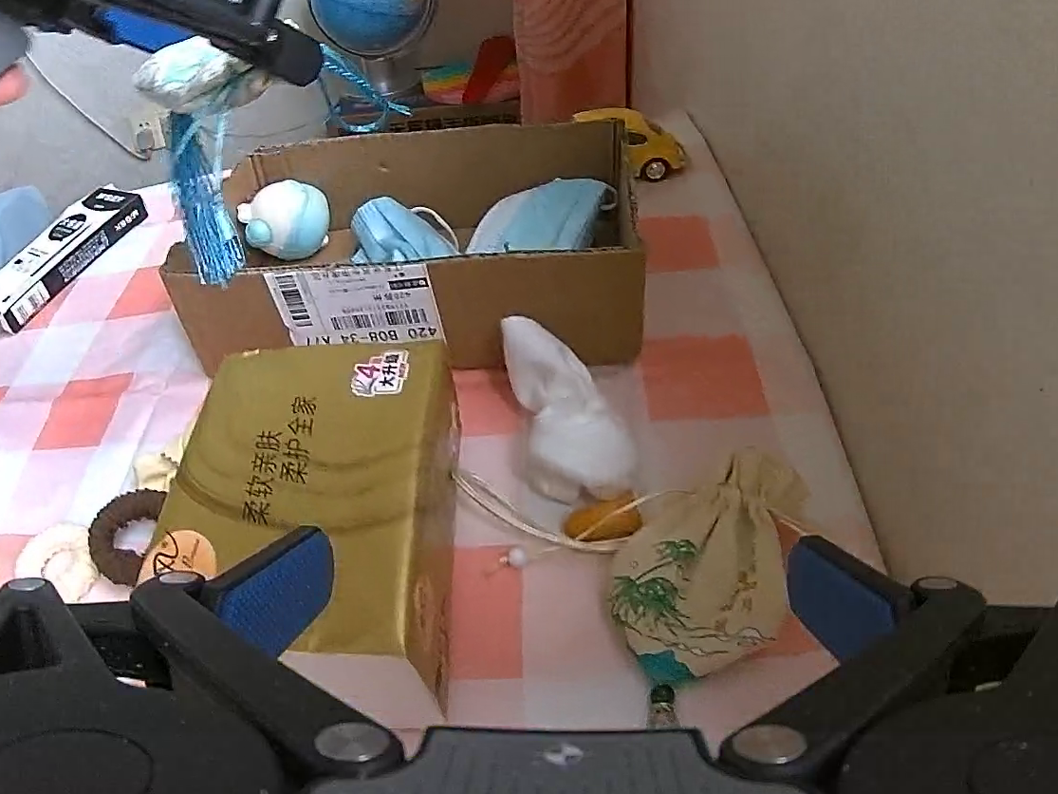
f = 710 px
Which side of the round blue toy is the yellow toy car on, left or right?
right
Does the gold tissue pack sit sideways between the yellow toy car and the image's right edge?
no
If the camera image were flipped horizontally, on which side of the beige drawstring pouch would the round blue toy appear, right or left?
right
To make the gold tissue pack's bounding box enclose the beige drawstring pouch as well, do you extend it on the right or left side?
right
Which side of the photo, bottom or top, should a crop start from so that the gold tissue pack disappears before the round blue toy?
bottom
